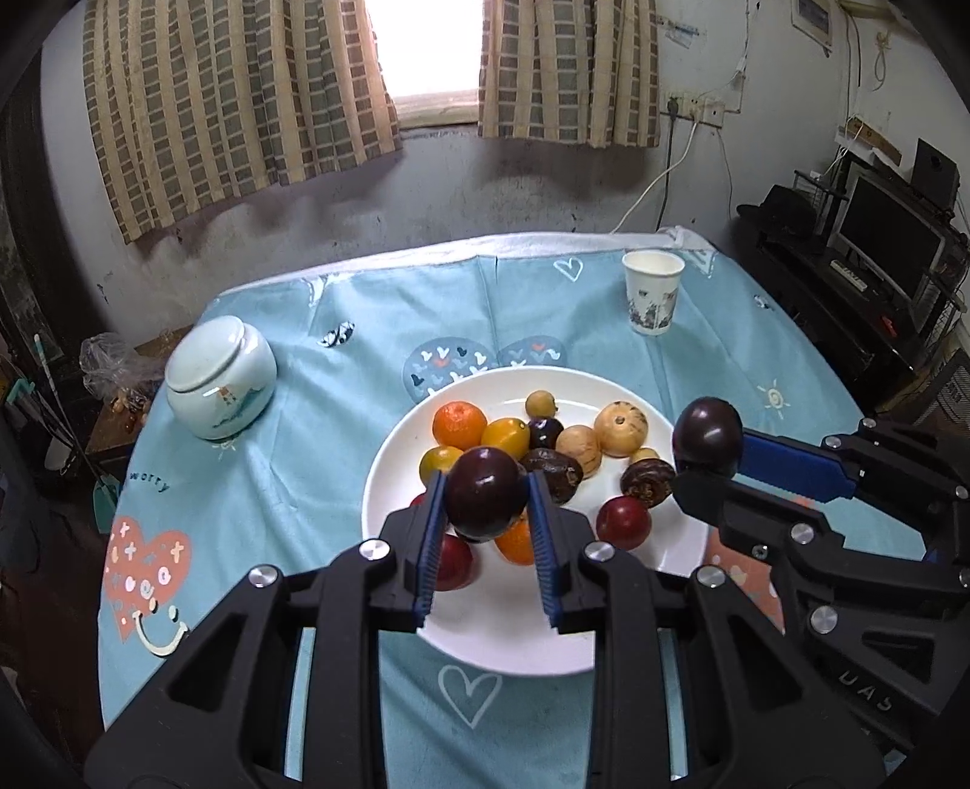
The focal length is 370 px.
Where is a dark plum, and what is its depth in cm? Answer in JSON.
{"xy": [485, 501], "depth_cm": 10.3}
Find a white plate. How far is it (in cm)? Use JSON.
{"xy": [388, 485], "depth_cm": 26.9}
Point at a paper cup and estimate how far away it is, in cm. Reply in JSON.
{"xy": [652, 291], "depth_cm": 36.1}
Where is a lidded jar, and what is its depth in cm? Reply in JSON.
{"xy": [221, 376], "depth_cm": 29.1}
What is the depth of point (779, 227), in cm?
77.9
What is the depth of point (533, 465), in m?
0.255
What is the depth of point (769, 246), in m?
0.867
